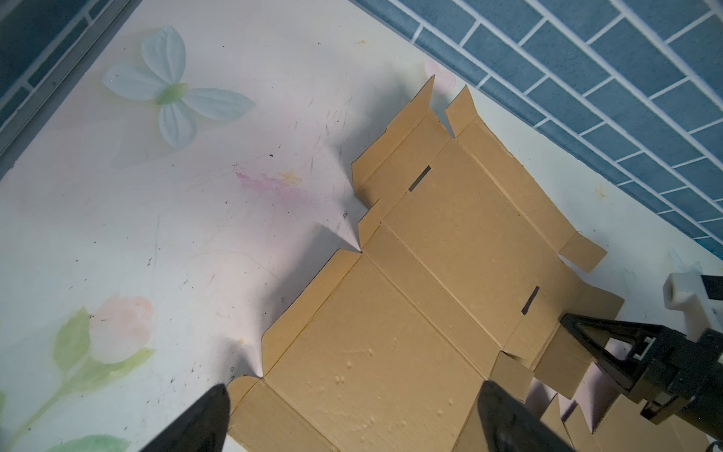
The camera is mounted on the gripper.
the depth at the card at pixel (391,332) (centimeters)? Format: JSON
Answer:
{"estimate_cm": 25.8}
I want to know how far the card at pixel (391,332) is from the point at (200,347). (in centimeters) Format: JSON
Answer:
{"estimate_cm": 17.1}
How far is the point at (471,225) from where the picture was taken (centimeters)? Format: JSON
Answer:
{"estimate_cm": 31.2}
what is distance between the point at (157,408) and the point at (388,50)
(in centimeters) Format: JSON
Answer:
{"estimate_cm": 43.2}
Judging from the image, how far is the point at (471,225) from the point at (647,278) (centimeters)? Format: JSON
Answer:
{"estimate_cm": 38.0}
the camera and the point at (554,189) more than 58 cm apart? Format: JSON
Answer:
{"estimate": false}
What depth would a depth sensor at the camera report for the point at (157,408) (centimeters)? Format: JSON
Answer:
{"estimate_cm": 18.9}
